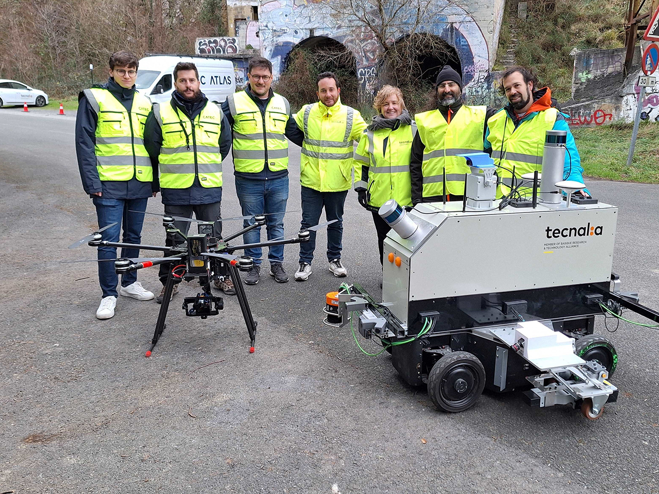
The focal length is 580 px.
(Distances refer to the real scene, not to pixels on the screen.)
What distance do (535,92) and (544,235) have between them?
4.50 ft

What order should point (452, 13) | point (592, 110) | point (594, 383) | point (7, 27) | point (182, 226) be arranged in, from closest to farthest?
point (594, 383), point (182, 226), point (592, 110), point (452, 13), point (7, 27)

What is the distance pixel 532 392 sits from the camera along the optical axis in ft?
10.7

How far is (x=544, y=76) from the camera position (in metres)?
21.4

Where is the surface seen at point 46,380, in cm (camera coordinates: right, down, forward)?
(-193, 91, 412)

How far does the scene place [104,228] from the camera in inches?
176

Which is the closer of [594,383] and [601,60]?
[594,383]

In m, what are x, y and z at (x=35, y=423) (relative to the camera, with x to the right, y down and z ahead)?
(-1.74, 1.05, 3.60)

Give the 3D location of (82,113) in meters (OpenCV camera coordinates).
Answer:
(-2.09, -1.13, 5.11)

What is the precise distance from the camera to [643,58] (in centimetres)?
1064

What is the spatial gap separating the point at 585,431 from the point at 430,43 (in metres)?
20.0

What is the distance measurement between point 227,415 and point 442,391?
51.8 inches

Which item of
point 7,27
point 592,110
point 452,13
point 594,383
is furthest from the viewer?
point 7,27

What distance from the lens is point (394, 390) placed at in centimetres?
384

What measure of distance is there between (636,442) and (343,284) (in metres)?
1.98

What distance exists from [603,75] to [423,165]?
15029 millimetres

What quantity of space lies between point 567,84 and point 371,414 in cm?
2023

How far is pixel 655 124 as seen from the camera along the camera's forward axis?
15415mm

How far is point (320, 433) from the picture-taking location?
338 cm

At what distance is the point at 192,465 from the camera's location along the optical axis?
3.14 meters

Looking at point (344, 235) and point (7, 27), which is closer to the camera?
point (344, 235)

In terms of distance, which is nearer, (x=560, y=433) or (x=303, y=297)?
(x=560, y=433)

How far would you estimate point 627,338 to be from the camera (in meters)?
4.45
